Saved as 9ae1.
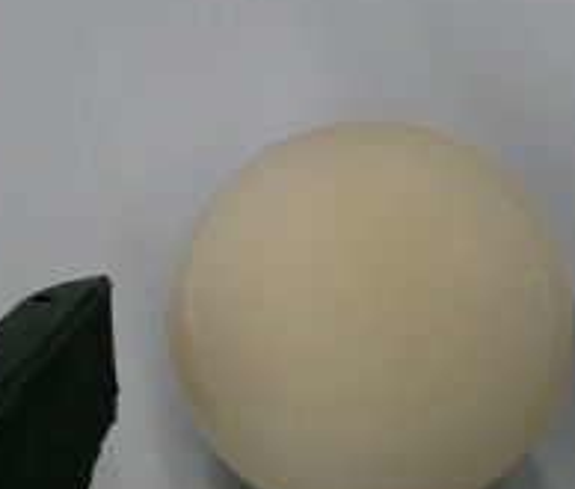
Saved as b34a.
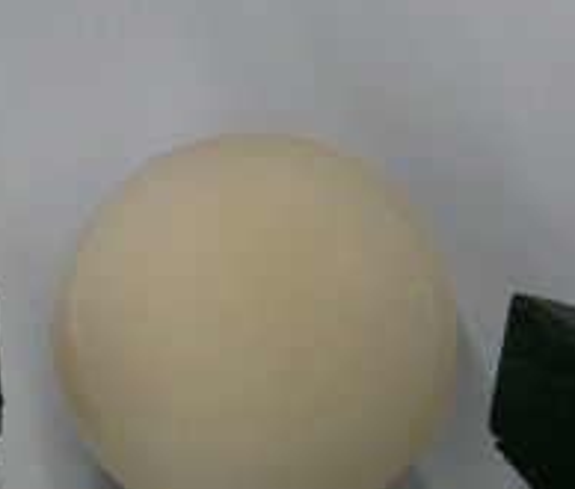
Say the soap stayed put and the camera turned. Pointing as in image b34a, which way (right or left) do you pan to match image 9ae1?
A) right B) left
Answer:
B)
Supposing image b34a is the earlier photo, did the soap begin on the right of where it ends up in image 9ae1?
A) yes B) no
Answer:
B)
